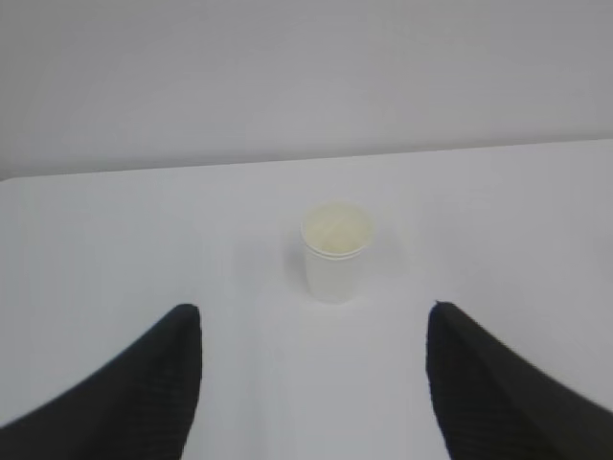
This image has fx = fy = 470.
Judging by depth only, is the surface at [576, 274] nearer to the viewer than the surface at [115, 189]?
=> Yes.
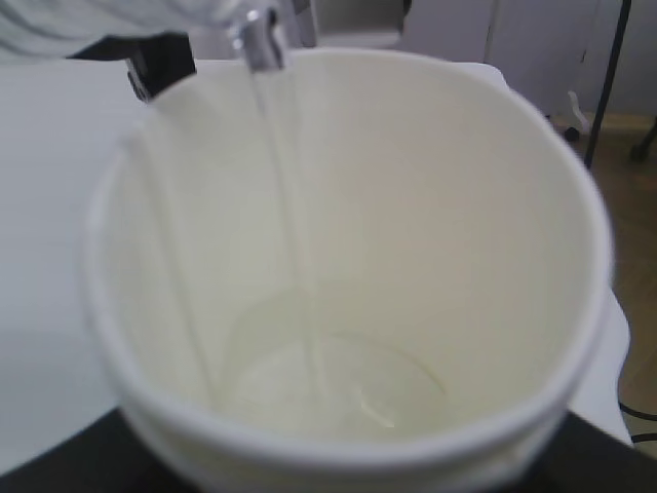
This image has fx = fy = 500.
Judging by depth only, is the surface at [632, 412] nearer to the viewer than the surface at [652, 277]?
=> Yes.
